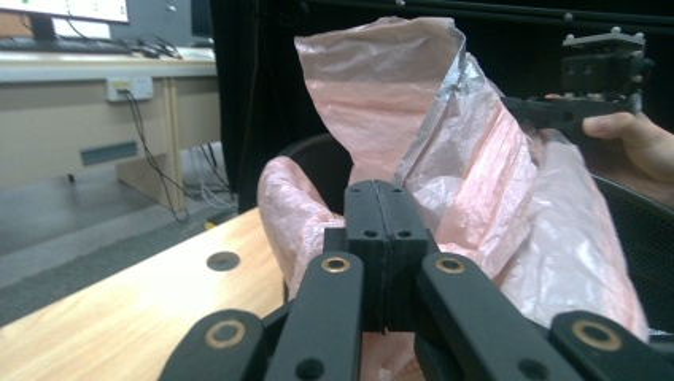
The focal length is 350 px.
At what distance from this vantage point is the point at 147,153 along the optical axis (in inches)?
59.86

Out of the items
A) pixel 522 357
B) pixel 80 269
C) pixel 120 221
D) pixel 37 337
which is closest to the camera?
pixel 522 357

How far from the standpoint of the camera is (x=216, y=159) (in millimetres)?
2244

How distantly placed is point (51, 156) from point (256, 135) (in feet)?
2.454

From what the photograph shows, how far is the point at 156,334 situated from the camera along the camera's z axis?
0.396 m

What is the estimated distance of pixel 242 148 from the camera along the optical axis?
1.586 m

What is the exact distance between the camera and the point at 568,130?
30.3 cm

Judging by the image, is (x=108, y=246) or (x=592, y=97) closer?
(x=592, y=97)

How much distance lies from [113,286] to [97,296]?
2.1 centimetres

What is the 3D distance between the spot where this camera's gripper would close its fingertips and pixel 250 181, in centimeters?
155.6

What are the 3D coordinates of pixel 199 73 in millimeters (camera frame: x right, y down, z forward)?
(-640, -540, 1588)

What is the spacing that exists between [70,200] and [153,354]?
178.3cm

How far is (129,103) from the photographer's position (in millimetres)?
1388

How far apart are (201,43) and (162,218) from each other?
3.676 ft

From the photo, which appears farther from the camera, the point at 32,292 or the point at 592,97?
the point at 32,292

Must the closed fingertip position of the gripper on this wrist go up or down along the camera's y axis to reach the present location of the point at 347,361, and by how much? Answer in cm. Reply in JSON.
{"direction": "down", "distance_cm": 1.7}

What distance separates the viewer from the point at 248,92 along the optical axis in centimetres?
146.6

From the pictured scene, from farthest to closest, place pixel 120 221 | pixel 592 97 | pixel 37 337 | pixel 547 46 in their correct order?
pixel 120 221, pixel 547 46, pixel 37 337, pixel 592 97

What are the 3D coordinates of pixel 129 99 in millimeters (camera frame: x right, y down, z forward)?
(-835, -367, 1374)

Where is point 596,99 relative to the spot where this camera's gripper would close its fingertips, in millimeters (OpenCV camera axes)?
(228, -91, 200)

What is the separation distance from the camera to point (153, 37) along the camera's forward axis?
178.9 centimetres

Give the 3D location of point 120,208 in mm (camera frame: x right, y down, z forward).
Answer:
(-1091, 91, 1717)

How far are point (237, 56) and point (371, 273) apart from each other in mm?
1500

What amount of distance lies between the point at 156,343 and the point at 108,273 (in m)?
1.149

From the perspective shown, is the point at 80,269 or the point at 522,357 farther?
the point at 80,269

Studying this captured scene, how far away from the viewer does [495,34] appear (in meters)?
1.027

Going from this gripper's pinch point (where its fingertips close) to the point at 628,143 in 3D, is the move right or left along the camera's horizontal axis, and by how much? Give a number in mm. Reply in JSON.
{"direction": "right", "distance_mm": 244}
